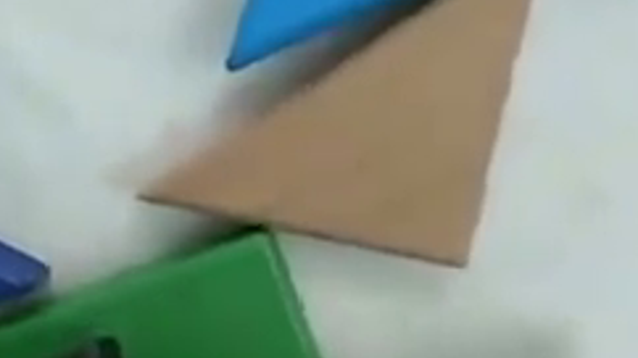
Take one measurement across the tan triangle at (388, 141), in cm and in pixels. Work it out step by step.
Real size ~ 2.4 cm
Opposite edges: (338, 62), (465, 262)
Size in pixels = sqrt((465 - 338)**2 + (262 - 62)**2) = 237 px
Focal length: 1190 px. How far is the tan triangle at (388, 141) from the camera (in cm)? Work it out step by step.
Distance from the camera = focal length * real size / size in pixels = 1190 * 2.4 / 237 = 12.1 cm
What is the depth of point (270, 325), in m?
0.122
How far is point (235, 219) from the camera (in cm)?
13.0
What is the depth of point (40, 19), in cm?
13.0
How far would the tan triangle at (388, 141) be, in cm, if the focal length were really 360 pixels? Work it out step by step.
Distance from the camera = focal length * real size / size in pixels = 360 * 2.4 / 237 = 3.6 cm
